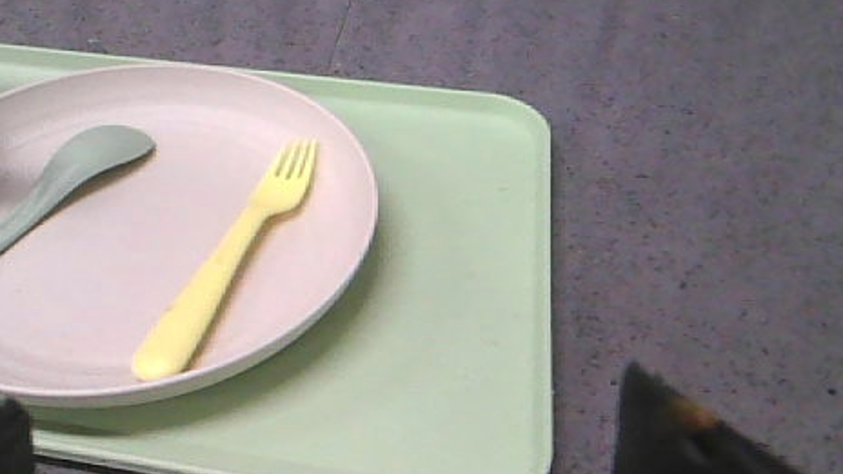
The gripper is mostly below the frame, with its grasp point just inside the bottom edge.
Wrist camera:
the tray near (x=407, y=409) approach depth from the fingertips (inches):
7.6
the tray lateral displacement from the fingertips (inches):
1.4 right
